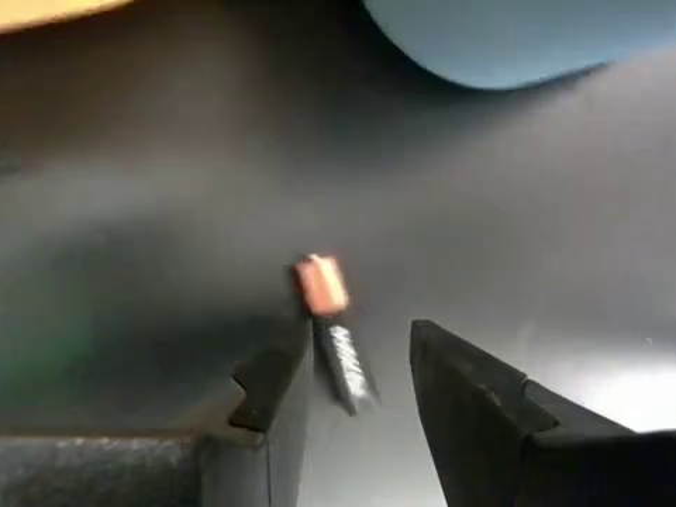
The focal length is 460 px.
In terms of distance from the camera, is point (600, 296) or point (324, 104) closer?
point (324, 104)

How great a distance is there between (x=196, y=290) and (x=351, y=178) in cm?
6.2

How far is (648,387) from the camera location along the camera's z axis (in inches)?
8.80

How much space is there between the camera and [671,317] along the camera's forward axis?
0.747ft

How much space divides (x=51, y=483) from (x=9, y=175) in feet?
0.357

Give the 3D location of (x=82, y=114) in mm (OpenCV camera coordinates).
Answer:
(-69, -37, 119)

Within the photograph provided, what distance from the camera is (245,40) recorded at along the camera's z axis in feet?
0.445

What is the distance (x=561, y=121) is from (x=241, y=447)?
190 millimetres

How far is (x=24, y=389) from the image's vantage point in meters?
0.118

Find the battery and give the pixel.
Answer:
(331,327)

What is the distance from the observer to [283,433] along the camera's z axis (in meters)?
0.069

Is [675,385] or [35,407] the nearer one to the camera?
[35,407]

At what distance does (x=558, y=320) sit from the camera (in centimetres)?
19.7

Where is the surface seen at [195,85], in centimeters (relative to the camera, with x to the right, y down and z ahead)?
(-4.2, -4.9, 13.1)

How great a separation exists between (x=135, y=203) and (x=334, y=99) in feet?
0.230

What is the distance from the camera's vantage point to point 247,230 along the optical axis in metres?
0.141

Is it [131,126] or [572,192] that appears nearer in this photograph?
[131,126]

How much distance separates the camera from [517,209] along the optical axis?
7.23 inches
